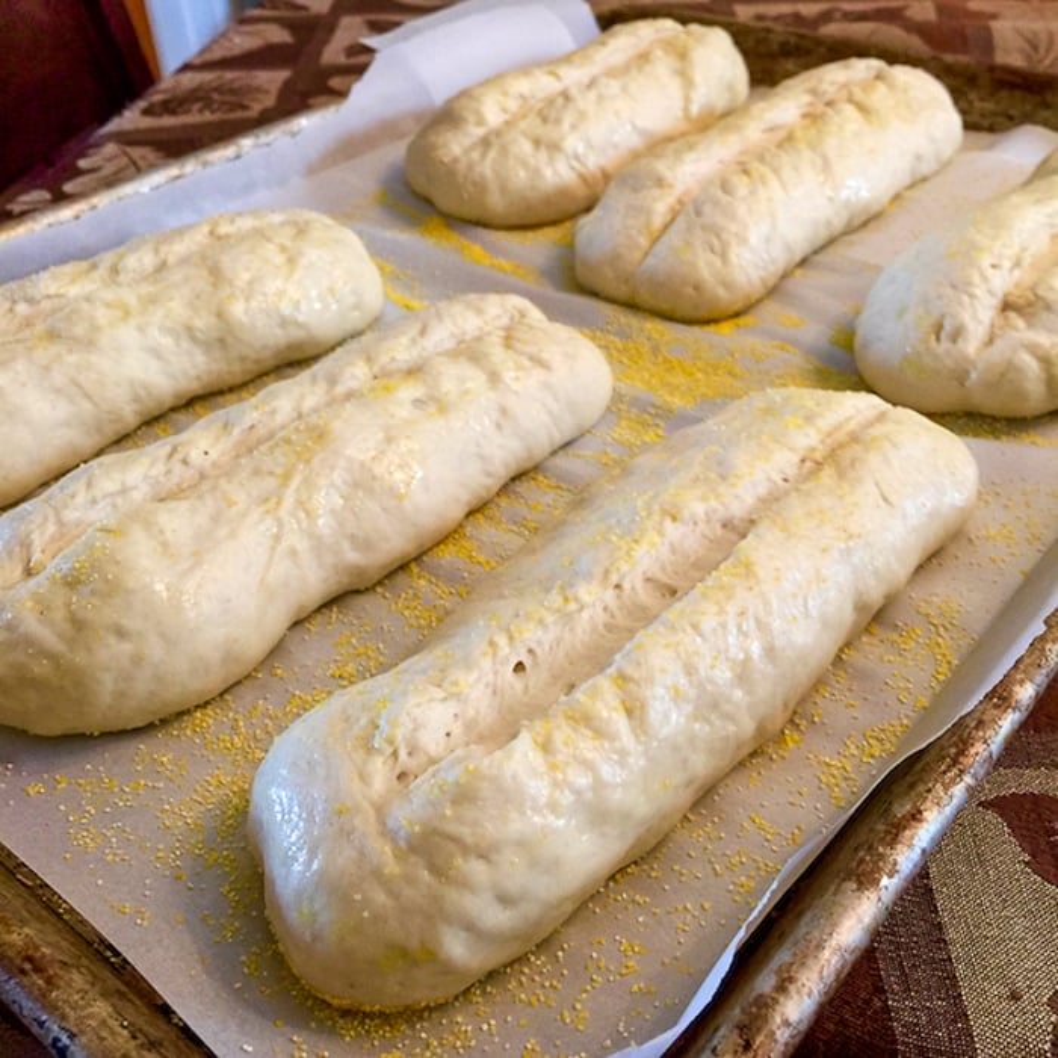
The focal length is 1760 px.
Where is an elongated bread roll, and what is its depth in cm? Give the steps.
Pixel: (588, 692)
Edges: (286, 946), (927, 420)
Size in pixels = √((927 − 286)² + (946 − 420)²) = 829 px
Real size ≈ 15.5 cm
Depth = focal length × real size / size in pixels = 1760 × 15.5 / 829 = 32.9 cm
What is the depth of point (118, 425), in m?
0.432
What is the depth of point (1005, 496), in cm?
40.7
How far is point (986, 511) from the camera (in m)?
0.402
